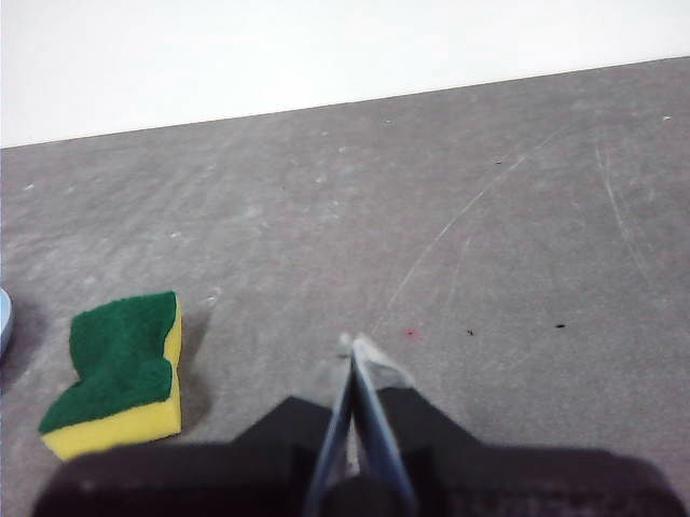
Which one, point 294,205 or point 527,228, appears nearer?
point 527,228

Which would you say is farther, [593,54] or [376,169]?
[593,54]

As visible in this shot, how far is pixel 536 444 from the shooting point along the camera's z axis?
9.21 inches

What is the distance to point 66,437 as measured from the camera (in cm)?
24.8

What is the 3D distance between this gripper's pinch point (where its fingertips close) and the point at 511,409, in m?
0.153

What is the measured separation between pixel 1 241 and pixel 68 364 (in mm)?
274

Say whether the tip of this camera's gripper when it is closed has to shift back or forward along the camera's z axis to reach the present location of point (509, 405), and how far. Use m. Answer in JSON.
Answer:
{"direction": "forward", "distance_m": 0.121}

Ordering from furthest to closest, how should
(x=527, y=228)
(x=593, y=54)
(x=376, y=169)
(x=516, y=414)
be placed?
(x=593, y=54) → (x=376, y=169) → (x=527, y=228) → (x=516, y=414)

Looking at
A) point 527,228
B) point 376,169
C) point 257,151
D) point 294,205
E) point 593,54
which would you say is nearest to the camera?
point 527,228

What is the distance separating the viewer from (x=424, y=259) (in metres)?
0.375

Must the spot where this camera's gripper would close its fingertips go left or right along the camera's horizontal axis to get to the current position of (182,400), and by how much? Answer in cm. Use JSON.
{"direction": "left", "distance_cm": 10.2}

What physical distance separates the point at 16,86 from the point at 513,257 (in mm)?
819

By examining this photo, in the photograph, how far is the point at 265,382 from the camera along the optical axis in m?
0.294

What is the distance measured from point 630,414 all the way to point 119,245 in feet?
1.444

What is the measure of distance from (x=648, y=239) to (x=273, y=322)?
27.4 centimetres

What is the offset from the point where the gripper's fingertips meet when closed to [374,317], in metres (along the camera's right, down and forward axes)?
(0.014, 0.015, 0.195)

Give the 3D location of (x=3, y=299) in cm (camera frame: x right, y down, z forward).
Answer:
(-27.7, 3.4, 38.5)

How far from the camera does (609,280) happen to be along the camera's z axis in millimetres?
322

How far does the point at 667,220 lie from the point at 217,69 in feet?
2.085

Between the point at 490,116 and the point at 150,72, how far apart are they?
20.21 inches

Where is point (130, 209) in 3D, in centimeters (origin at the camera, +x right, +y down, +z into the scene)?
(-24.6, -5.3, 53.9)

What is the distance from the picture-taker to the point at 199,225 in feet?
1.583

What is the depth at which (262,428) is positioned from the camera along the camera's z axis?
8.5 centimetres

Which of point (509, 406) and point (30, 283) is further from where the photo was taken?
point (30, 283)

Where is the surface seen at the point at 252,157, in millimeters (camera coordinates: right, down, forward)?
(-129, -127, 621)

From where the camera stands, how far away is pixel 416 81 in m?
0.735

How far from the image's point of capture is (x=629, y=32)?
67.6 cm
